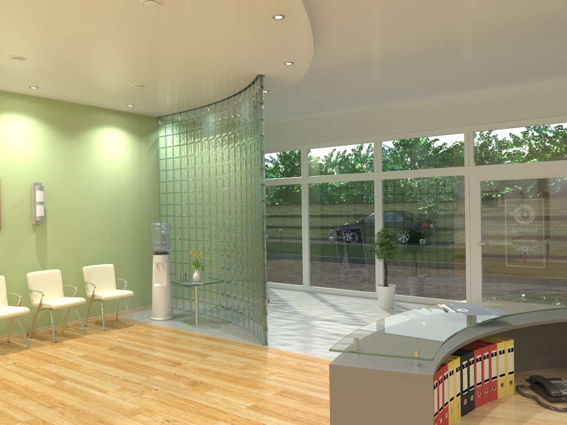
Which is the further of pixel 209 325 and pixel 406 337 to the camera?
pixel 209 325

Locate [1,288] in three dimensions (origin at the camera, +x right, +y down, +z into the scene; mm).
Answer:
(-3676, 992, 6398)

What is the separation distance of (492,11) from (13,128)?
608cm

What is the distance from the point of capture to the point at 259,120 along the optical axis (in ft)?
19.8

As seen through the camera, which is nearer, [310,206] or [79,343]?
[79,343]

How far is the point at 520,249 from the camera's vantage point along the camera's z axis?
7.63 metres

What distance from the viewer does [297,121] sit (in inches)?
393

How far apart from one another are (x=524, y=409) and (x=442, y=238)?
6218mm

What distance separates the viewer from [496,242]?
7834 millimetres

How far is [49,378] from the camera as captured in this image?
5.01 metres

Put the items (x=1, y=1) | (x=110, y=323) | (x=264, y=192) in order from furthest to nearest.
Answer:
(x=110, y=323), (x=264, y=192), (x=1, y=1)

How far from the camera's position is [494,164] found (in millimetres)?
7834

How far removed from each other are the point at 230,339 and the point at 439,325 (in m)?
4.49

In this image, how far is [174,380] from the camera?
4.90 metres

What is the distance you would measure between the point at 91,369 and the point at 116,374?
380mm

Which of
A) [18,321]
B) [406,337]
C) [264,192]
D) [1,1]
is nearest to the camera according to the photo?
[406,337]

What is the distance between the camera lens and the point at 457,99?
317 inches

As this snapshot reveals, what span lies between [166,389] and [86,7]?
3440 mm

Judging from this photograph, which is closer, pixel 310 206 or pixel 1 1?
pixel 1 1

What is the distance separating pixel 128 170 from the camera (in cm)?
819

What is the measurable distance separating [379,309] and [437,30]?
4682 millimetres

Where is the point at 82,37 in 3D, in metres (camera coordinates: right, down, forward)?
(-1.90, -1.66, 4.65)

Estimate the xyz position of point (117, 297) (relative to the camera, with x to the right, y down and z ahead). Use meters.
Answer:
(-2.41, 1.24, 7.10)
